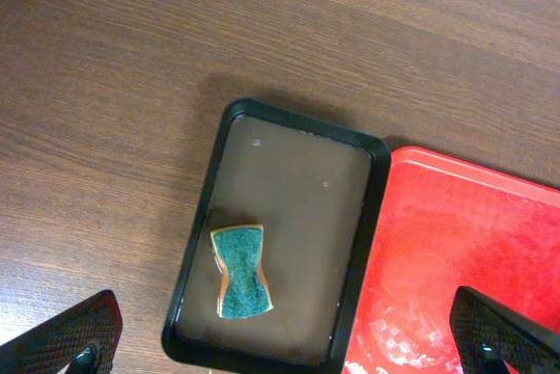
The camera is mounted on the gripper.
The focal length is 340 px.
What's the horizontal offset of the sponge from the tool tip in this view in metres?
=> 0.048 left
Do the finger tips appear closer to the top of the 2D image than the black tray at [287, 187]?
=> no
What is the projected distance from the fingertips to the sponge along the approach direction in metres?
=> 0.203
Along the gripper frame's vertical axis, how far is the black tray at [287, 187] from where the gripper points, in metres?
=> 0.098 down
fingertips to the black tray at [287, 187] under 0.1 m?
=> no
